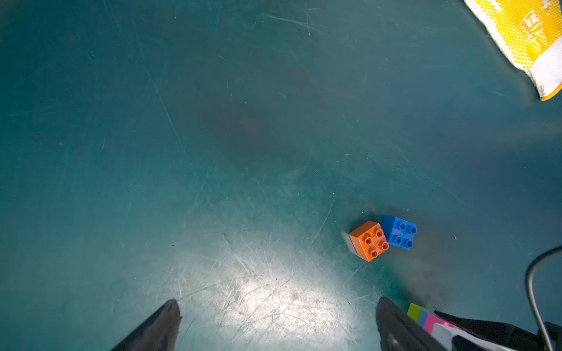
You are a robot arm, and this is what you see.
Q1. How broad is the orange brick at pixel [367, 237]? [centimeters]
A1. It measures about 3.5 cm.

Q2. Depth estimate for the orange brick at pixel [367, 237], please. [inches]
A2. I'd say 8.6 in.

